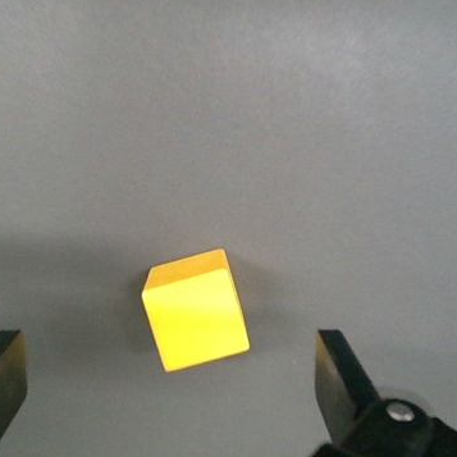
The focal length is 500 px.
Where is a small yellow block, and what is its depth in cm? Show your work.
Pixel: (191, 297)
Edges: (150, 322), (237, 298)
Size in the image = √((237 - 150)² + (322 - 298)²) = 90 px
Actual size ≈ 5.1 cm
Depth = focal length × actual size / size in the image = 500 × 5.1 / 90 = 28.3 cm
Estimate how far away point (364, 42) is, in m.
0.311
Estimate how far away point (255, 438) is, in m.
0.333
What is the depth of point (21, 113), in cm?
31.7
